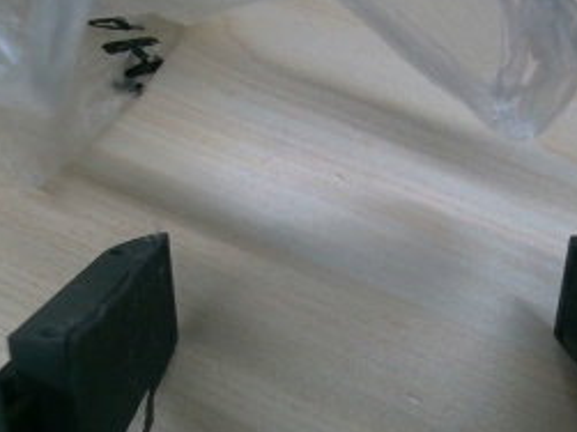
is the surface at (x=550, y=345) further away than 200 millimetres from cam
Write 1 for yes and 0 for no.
0
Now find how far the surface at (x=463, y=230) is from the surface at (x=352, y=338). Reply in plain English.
Roughly 37 millimetres in a straight line.
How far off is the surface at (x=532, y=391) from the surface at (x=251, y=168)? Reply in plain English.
80 millimetres or so.
